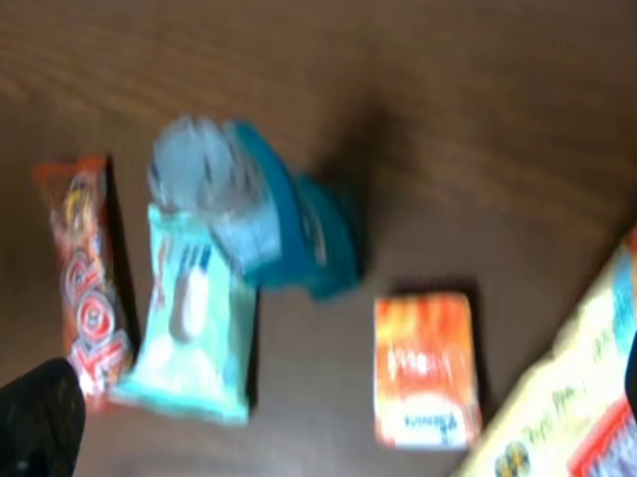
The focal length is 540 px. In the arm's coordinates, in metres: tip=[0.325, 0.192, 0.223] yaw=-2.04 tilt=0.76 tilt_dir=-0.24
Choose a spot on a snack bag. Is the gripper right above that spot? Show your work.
Snack bag: pixel (429, 419)
Where the gripper would land: (419, 374)
Gap right in the picture ≈ 0.004 m
Gap up in the picture ≈ -0.021 m
Picture right, in the arm's axes = (cos(yaw), sin(yaw)) = (cos(-2.04), sin(-2.04)) = (-0.452, -0.892)
Picture up, in the arm's axes = (-sin(yaw), cos(yaw)) = (0.892, -0.452)
Move = gap right × picture right + gap up × picture up = 0.004 × (-0.452, -0.892) + (-0.021) × (0.892, -0.452) = (-0.021, 0.006) m
Goal = tip + move = (0.325, 0.192) + (-0.021, 0.006) = (0.304, 0.198) m
Length of the move = √((-0.021)² + 0.006²) = 0.022 m
Lined up (within 0.02 m)? 0.022 ≥ 0.02, so no
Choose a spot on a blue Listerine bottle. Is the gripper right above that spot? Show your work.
Blue Listerine bottle: pixel (220, 179)
Where the gripper would land: (419, 374)
Gap right in the picture ≈ -0.054 m
Gap up in the picture ≈ 0.064 m
Picture right, in the arm's axes = (cos(yaw), sin(yaw)) = (cos(-2.04), sin(-2.04)) = (-0.452, -0.892)
Picture up, in the arm's axes = (-sin(yaw), cos(yaw)) = (0.892, -0.452)
Move = gap right × picture right + gap up × picture up = -0.054 × (-0.452, -0.892) + 0.064 × (0.892, -0.452) = (0.081, 0.019) m
Goal = tip + move = (0.325, 0.192) + (0.081, 0.019) = (0.406, 0.211) m
Length of the move = √(0.081² + 0.019²) = 0.083 m
Lined up (within 0.02 m)? 0.083 ≥ 0.02, so no
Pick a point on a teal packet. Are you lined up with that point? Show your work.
Teal packet: pixel (184, 381)
Where the gripper would land: (419, 374)
Gap right in the picture ≈ -0.134 m
Gap up in the picture ≈ -0.005 m
Picture right, in the arm's axes = (cos(yaw), sin(yaw)) = (cos(-2.04), sin(-2.04)) = (-0.452, -0.892)
Picture up, in the arm's axes = (-sin(yaw), cos(yaw)) = (0.892, -0.452)
Move = gap right × picture right + gap up × picture up = -0.134 × (-0.452, -0.892) + (-0.005) × (0.892, -0.452) = (0.056, 0.122) m
Goal = tip + move = (0.325, 0.192) + (0.056, 0.122) = (0.381, 0.314) m
Length of the move = √(0.056² + 0.122²) = 0.134 m
Lined up (within 0.02 m)? 0.134 ≥ 0.02, so no
